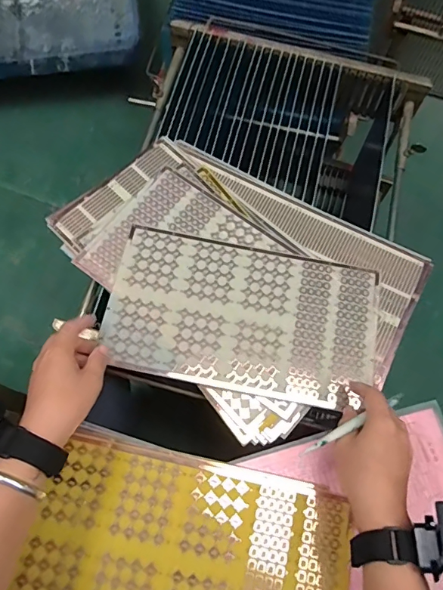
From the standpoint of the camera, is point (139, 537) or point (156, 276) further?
point (156, 276)

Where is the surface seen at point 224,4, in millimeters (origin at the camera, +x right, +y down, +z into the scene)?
(7, -576, 937)

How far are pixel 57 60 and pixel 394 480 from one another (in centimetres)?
115.7

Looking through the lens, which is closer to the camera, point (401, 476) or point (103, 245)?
point (401, 476)

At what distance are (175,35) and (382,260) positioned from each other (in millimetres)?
505

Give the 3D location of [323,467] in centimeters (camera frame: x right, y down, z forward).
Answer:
(10.8, 18.3, 45.0)

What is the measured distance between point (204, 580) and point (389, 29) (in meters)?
1.264

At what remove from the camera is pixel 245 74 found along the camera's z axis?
2.260ft

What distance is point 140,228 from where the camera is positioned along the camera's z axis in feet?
1.857

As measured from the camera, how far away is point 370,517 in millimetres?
355

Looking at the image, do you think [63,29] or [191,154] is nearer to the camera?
[191,154]

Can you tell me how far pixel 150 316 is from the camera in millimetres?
520

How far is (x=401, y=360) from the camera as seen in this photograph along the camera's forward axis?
100.3cm

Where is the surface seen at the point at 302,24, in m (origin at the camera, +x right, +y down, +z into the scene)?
(0.162, -0.535, 0.927)

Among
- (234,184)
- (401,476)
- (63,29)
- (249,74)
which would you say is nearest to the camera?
(401,476)

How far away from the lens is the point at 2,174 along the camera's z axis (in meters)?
1.167

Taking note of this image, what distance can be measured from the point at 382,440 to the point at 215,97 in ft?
1.728

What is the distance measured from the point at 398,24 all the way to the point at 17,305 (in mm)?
1142

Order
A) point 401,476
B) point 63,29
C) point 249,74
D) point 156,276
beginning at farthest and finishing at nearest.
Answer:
point 63,29, point 249,74, point 156,276, point 401,476

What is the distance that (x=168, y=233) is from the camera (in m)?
0.568

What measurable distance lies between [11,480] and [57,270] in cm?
78.1

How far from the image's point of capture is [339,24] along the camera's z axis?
932 millimetres

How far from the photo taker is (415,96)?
2.354 feet
